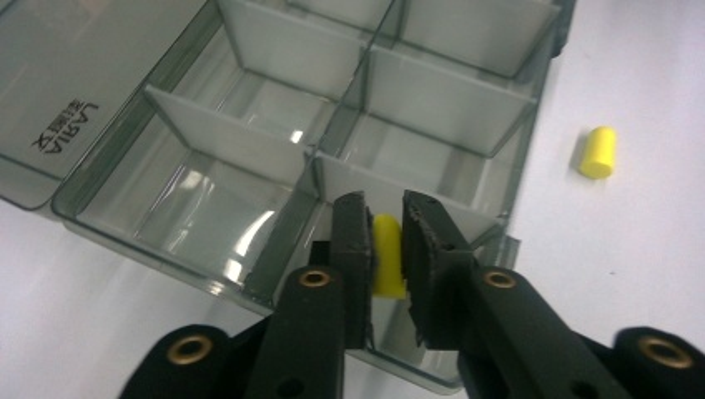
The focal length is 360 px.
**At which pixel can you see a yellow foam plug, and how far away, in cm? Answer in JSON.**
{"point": [386, 256], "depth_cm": 9}

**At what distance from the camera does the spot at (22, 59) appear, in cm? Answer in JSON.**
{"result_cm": 17}

